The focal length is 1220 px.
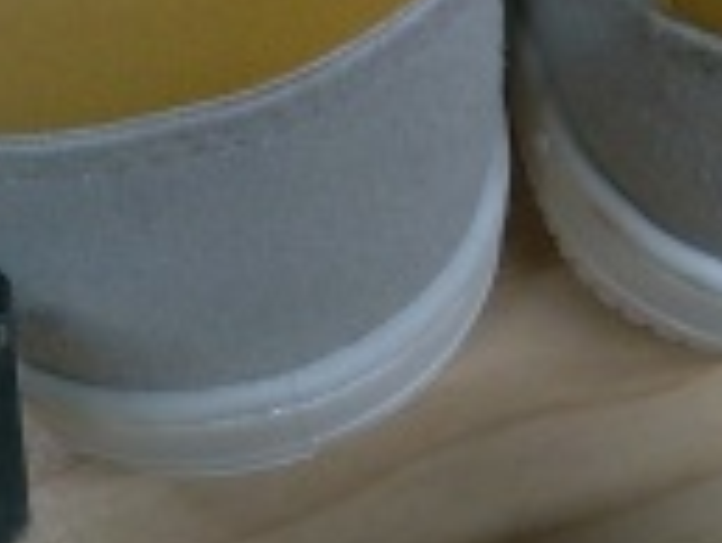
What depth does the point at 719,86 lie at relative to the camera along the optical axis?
0.095 m

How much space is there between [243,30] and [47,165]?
1.8 centimetres

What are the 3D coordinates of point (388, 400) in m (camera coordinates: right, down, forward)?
(0.002, 0.011, 0.105)

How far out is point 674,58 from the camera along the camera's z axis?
95 mm

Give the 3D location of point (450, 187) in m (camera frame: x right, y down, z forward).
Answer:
(0.008, -0.007, 0.103)

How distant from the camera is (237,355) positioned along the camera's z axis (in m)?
0.108

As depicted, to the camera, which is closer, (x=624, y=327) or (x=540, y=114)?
(x=540, y=114)

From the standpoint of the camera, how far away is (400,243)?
0.104m

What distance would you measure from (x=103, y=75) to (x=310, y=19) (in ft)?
0.046

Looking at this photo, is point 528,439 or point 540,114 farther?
point 528,439

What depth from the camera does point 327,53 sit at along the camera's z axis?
0.084 m

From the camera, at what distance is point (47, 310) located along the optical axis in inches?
3.57

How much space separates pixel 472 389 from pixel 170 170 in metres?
0.066

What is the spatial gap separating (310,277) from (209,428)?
16mm

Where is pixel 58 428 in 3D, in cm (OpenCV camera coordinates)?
(-2.6, 1.3, 10.5)

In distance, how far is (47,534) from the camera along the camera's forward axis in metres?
0.140

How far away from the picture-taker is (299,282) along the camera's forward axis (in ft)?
0.335

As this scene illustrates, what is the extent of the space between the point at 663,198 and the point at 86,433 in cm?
5.6

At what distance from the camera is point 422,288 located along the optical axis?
0.103 m
